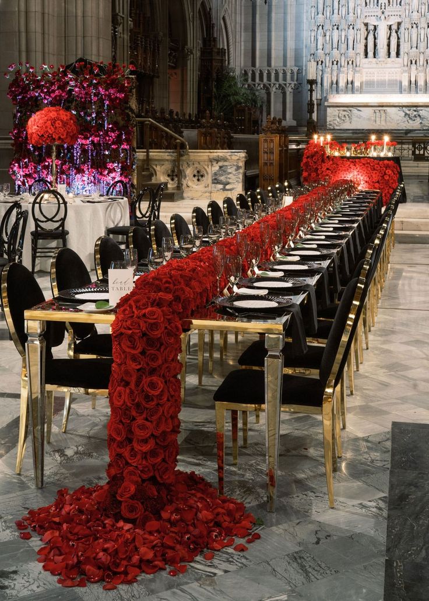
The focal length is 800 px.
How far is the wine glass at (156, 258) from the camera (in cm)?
385.5
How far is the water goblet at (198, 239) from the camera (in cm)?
470.7
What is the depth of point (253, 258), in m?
4.359
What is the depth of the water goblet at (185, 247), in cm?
422.7
